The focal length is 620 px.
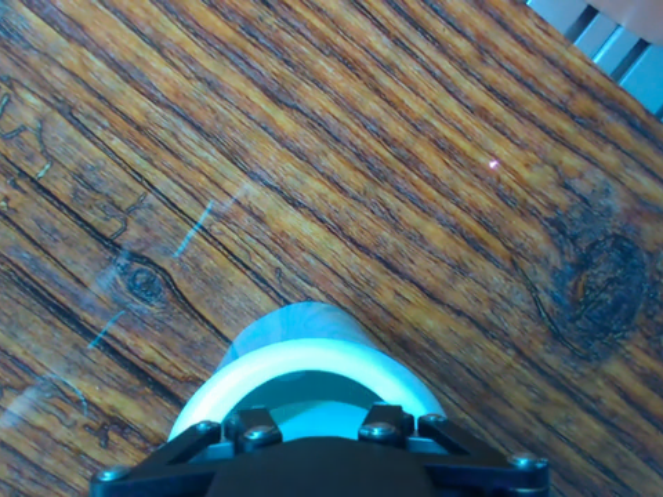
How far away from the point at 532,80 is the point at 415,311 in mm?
165

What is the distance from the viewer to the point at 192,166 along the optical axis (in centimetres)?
38.7

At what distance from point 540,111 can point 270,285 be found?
0.675 ft

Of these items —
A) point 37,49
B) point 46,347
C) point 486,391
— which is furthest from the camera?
point 486,391

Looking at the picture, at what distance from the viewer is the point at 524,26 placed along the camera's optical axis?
1.279 feet

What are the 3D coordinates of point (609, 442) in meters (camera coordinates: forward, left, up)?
(0.436, -0.193, -0.134)

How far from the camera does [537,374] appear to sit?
0.424 metres

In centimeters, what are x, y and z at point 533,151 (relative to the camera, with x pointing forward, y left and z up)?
(40.2, -13.0, 6.3)

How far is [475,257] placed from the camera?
0.409 m

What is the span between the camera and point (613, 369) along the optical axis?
42.8cm

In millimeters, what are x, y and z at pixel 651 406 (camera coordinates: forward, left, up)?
(434, -221, -109)

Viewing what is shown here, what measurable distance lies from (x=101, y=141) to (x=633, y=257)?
0.350m

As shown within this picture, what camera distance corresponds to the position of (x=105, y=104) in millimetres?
378

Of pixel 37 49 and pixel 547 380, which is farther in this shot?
pixel 547 380

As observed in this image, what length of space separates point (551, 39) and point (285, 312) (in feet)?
0.787

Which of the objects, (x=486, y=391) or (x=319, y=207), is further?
(x=486, y=391)

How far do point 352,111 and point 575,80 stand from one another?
0.470ft

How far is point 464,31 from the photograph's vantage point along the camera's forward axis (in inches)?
15.25

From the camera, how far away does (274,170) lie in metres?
0.391

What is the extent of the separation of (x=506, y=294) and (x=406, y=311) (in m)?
0.067

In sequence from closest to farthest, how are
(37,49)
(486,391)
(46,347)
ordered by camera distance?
(37,49) → (46,347) → (486,391)

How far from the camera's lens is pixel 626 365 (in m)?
0.428
